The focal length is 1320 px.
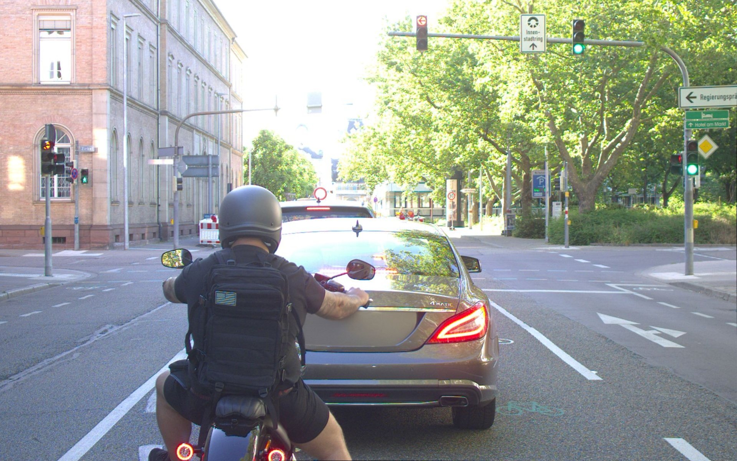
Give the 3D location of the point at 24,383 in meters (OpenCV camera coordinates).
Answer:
(-3.11, 1.42, 11.96)

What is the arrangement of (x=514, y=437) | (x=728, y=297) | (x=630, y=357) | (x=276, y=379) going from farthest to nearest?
(x=728, y=297), (x=630, y=357), (x=514, y=437), (x=276, y=379)

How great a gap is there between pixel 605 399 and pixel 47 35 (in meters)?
41.0

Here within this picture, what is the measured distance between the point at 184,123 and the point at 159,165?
5.78m

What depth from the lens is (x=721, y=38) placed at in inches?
1967

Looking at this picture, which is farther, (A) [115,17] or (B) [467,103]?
(B) [467,103]

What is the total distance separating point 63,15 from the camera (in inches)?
1904

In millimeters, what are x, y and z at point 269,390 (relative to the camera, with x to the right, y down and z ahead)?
(-357, 608, 4883)

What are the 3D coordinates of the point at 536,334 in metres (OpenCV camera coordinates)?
(2.07, 1.31, 15.98)

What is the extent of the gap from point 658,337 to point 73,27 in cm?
3655

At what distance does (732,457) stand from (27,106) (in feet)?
141

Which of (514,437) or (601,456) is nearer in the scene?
(601,456)

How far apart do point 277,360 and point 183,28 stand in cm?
5892

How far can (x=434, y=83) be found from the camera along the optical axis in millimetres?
76244

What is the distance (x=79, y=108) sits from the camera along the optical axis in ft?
159

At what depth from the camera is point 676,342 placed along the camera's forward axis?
1544cm

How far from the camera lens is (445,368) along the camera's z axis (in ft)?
26.2

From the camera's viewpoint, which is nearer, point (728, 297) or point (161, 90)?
point (728, 297)

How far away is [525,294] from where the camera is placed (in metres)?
24.1

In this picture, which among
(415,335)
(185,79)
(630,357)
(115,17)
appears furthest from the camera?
(185,79)

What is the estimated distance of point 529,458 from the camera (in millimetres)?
8126

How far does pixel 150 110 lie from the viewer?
55194 millimetres

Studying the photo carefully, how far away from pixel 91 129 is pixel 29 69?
3149mm
